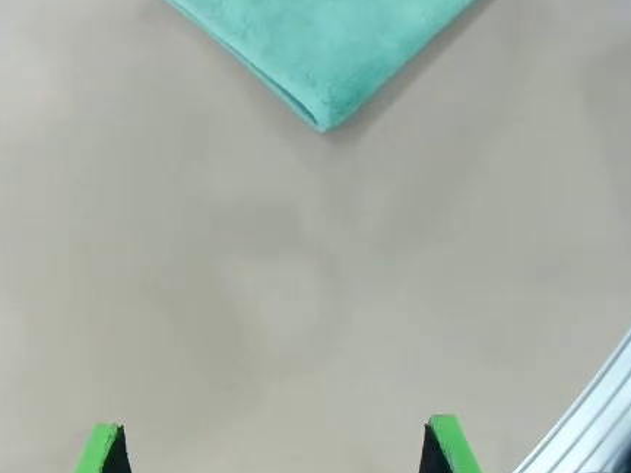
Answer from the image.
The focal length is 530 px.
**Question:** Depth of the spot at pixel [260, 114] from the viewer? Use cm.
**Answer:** ~29.4 cm

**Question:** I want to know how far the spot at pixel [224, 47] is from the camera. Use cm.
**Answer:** ~29.1 cm

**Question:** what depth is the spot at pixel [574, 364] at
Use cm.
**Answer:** ~32.0 cm

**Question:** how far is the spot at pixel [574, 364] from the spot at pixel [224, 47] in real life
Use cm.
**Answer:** ~29.8 cm

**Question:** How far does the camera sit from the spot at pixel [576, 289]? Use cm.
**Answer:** ~31.9 cm

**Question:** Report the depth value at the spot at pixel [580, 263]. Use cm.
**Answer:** ~31.9 cm

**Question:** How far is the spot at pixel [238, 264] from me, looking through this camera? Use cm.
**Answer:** ~29.5 cm

